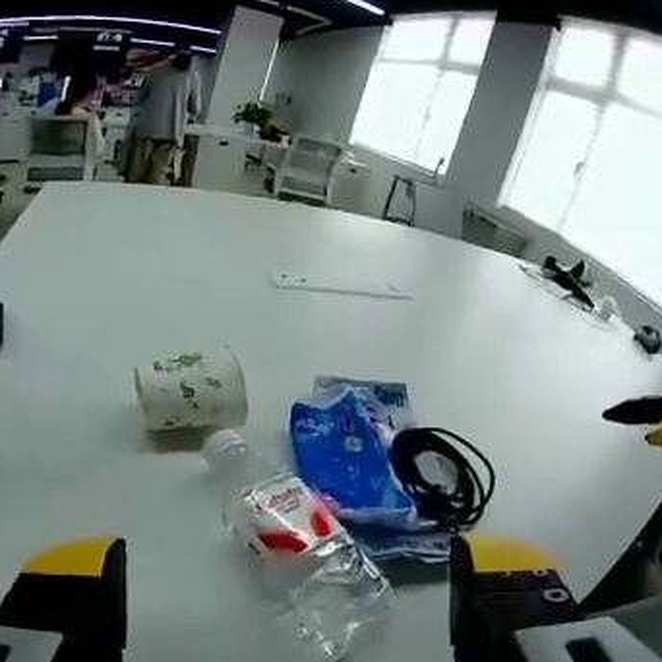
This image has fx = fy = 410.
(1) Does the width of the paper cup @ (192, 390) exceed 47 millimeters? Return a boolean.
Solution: true
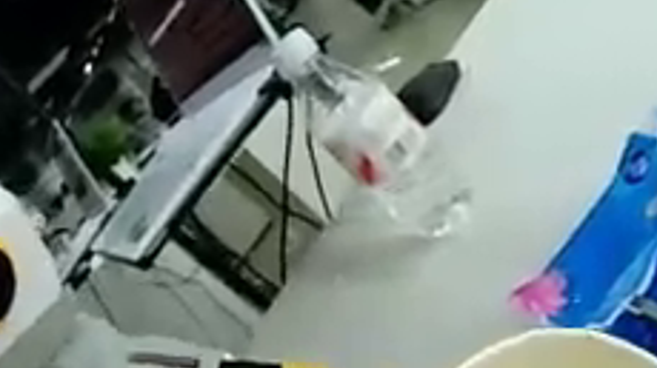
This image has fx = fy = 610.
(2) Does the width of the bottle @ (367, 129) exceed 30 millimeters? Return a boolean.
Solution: true
